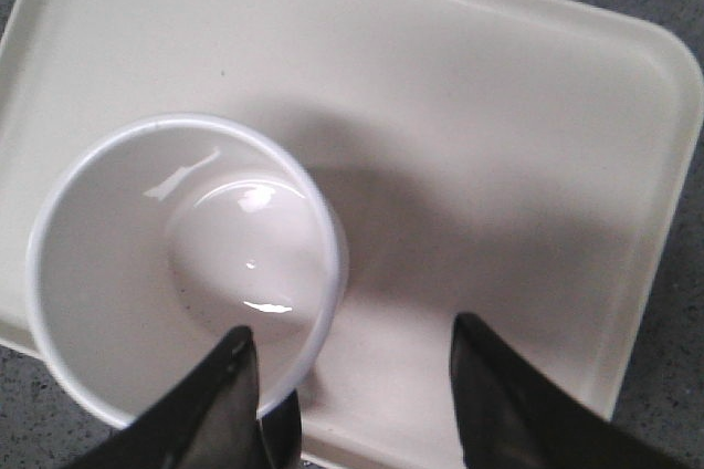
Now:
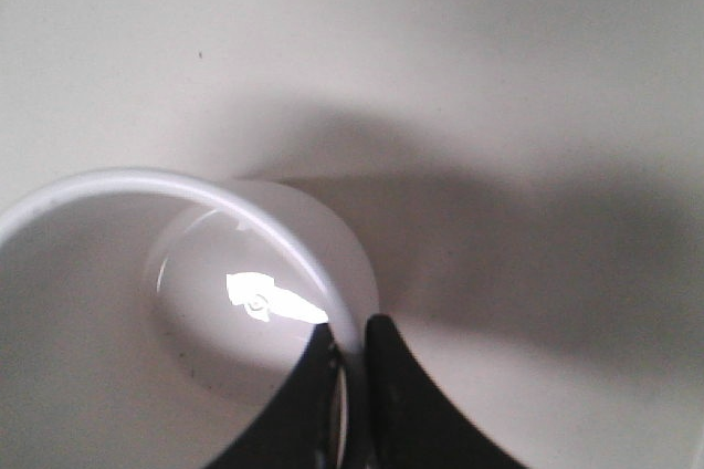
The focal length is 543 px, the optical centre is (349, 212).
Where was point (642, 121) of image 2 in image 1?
[547, 155]
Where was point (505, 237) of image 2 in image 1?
[441, 232]
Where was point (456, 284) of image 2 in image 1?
[401, 265]
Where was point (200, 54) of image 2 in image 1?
[221, 68]
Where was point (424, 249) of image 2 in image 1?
[379, 235]
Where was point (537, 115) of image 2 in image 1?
[472, 143]
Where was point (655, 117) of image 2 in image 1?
[557, 154]
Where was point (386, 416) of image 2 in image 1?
on the gripper
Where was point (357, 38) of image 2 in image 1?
[344, 70]
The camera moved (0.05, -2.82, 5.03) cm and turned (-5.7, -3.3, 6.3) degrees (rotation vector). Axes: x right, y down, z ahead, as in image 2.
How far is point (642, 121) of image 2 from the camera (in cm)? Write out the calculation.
Same point in image 1: (547, 155)
Lens distortion: small
Without the rotation = (547, 155) rotated by (5.7, 3.3, -6.3) degrees = (576, 74)
Disparity in x = 576 - 642 = -66 px
Pixels from centre = 576 - 349 = 227 px
Depth = (focal length * move right - pixels from centre * move ahead) / disparity = (543 * 0.05 - 227 * 5.03) / (-66) = (27.15 - 1141.81) / (-66) = -1114.66 / (-66) = 16.9 cm
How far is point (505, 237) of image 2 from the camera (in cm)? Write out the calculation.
Same point in image 1: (441, 232)
Lens distortion: small
Without the rotation = (441, 232) rotated by (5.7, 3.3, -6.3) degrees = (472, 166)
Disparity in y = 166 - 237 = -71 px
Pixels from centre = 166 - 212 = -46 px
Depth = (focal length * move down - pixels from centre * move ahead) / disparity = (543 * (-2.82) - (-46) * 5.03) / (-71) = (-1531.26 - (-231.38)) / (-71) = -1299.88 / (-71) = 18.3 cm
